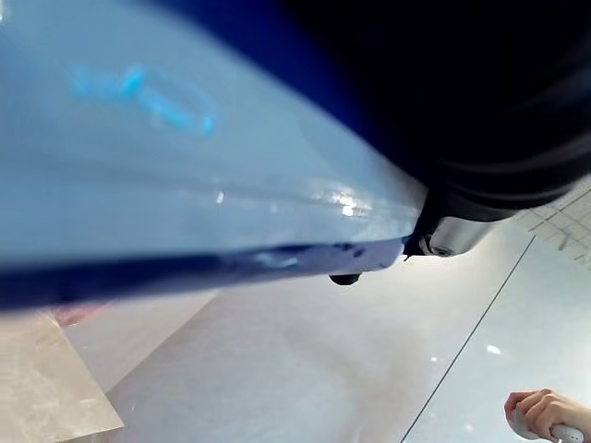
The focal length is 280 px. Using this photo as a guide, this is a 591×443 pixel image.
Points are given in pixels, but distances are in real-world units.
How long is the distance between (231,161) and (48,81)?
0.022 meters

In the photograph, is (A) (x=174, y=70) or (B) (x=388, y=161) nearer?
(A) (x=174, y=70)

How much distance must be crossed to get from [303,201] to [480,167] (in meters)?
0.041

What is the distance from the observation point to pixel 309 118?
4.9 centimetres

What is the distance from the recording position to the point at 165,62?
35 millimetres

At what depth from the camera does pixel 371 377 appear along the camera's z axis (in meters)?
0.651

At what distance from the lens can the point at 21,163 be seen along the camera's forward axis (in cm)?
3.0

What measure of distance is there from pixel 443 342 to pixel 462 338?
5.8cm

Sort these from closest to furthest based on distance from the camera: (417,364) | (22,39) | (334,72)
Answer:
(22,39), (334,72), (417,364)

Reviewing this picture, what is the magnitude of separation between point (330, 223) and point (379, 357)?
27.96 inches

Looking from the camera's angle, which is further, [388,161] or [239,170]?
[388,161]

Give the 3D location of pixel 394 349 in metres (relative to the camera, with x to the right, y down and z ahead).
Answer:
(0.230, 0.295, 0.688)

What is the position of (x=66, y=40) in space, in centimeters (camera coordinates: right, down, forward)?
(-2.5, -2.1, 2.9)

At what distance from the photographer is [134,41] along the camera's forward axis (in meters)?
0.033

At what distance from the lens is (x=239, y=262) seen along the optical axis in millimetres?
50

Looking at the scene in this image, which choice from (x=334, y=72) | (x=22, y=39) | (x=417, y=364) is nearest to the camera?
(x=22, y=39)

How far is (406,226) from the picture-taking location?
0.081m

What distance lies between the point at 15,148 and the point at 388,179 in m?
0.064

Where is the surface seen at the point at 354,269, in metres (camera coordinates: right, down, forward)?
(0.014, 0.011, 0.075)

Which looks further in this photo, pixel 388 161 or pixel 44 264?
pixel 388 161

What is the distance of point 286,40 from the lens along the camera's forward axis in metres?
0.043

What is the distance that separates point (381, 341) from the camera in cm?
69.5

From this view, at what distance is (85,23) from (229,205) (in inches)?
1.07
